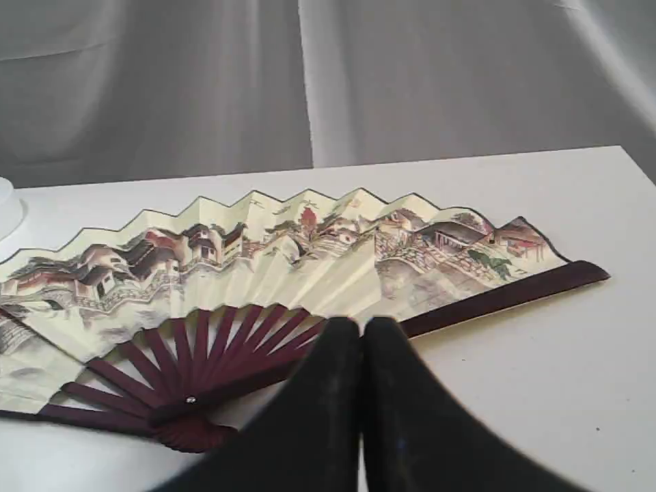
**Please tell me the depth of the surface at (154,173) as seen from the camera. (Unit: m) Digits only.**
1.504

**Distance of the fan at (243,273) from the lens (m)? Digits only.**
0.510

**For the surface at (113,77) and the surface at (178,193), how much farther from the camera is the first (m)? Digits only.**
0.709

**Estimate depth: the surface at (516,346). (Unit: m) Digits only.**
0.403

